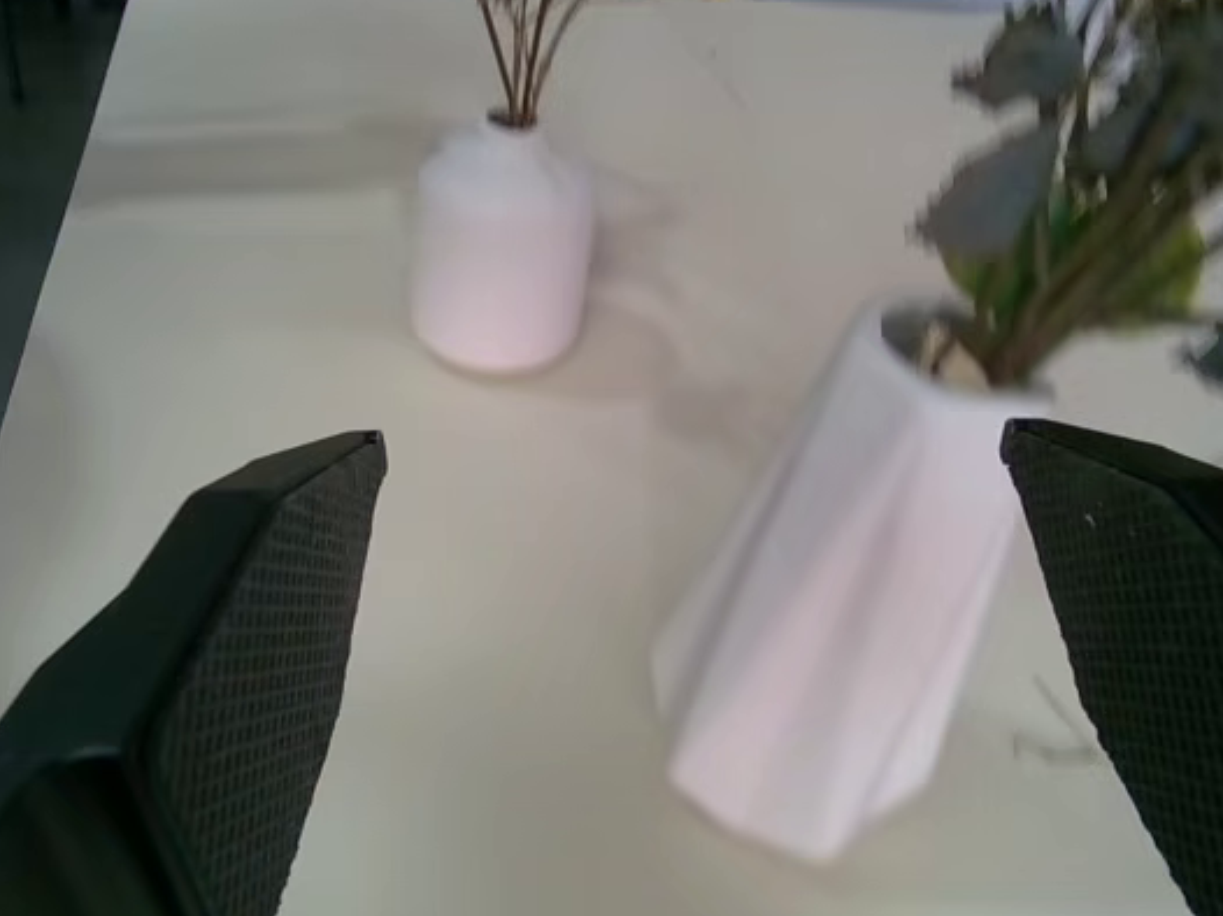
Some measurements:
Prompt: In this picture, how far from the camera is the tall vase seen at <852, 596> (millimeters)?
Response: roughly 187 millimeters

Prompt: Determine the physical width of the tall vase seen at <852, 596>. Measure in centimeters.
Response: roughly 5.6 centimeters

